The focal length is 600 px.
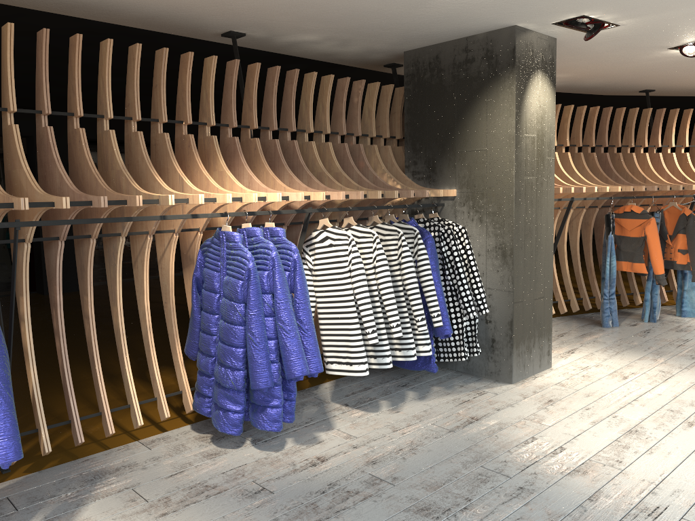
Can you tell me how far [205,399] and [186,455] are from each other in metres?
0.36

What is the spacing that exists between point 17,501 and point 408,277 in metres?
2.67

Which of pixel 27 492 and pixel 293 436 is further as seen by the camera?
pixel 293 436

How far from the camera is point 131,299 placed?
9.09 metres

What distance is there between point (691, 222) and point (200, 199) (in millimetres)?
5705

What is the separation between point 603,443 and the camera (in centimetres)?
366

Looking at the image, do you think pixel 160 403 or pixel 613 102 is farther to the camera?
pixel 613 102

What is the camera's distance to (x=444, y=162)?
510 cm

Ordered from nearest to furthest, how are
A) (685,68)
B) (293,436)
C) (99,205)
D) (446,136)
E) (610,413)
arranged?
(99,205) < (293,436) < (610,413) < (446,136) < (685,68)

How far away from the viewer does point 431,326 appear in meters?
4.68

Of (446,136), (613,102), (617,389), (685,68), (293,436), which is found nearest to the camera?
(293,436)

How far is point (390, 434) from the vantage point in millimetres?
3853

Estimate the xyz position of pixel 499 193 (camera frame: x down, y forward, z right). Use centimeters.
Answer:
(-44, 474, 120)

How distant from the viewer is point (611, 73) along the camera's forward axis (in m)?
6.54

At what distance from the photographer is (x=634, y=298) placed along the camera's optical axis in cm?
754

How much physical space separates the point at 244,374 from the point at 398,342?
1.29 meters

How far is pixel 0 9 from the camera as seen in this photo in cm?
434

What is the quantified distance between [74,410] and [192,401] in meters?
0.76

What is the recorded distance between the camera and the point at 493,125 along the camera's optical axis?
4.73 metres

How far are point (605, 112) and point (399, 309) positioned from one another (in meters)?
4.54

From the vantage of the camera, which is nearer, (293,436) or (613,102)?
(293,436)

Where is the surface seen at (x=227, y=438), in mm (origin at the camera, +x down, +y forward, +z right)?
(1201, 3834, -767)

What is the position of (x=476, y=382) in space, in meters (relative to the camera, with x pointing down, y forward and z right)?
(1.07, 4.84, 1.04)
